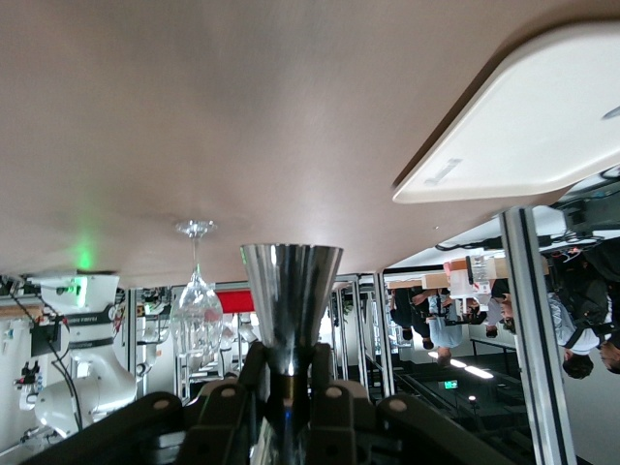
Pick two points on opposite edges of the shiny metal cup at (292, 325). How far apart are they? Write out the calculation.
Actual span ~ 4.9 cm
Edges: (292, 245), (292, 375)
Apparent span = 375 - 245 = 130 px
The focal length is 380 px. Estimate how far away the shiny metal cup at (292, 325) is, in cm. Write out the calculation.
Depth = focal length * actual span / apparent span = 380 * 4.9 / 130 = 14.3 cm
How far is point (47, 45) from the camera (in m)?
0.18
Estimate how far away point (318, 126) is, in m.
0.29
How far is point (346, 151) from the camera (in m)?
0.34
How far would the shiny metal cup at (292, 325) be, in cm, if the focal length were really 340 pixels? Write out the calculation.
Depth = focal length * actual span / apparent span = 340 * 4.9 / 130 = 12.8 cm
